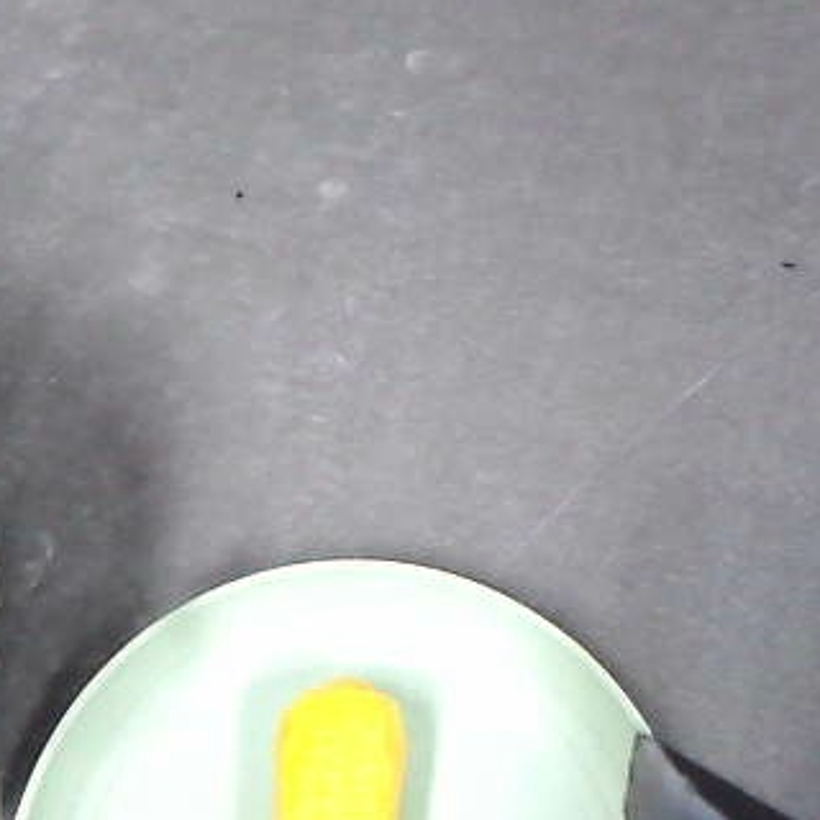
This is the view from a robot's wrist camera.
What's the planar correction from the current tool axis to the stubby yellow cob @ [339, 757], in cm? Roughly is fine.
1 centimetre to the right / 11 centimetres down
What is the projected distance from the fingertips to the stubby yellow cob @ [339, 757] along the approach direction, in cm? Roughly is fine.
~17 centimetres
